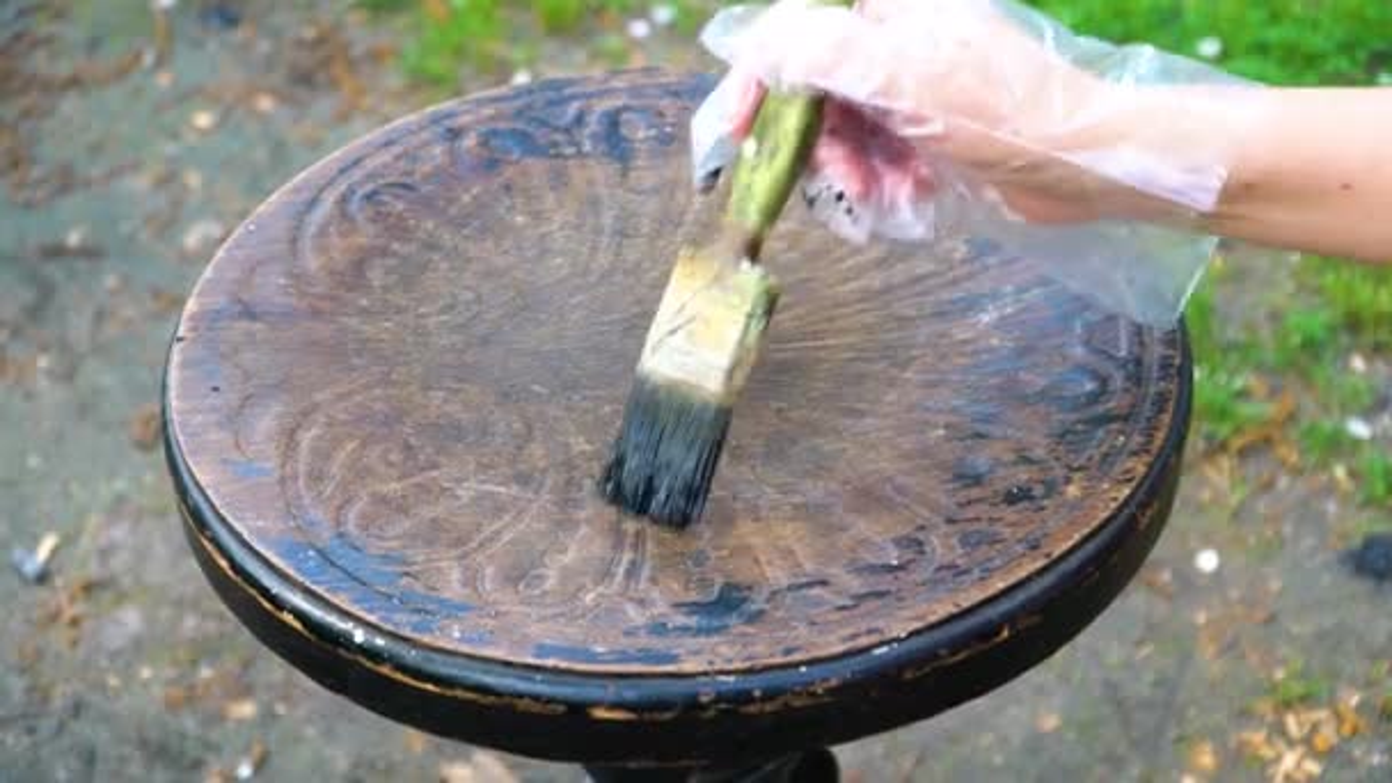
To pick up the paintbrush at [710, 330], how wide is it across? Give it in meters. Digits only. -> 0.034
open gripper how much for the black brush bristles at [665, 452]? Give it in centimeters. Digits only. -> 4.5
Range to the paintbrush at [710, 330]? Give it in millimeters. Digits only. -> 879
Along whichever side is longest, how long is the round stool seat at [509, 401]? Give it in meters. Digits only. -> 0.348
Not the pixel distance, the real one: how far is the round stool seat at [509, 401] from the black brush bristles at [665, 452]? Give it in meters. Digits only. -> 0.090
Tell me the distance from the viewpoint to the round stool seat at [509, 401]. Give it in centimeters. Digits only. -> 94.7
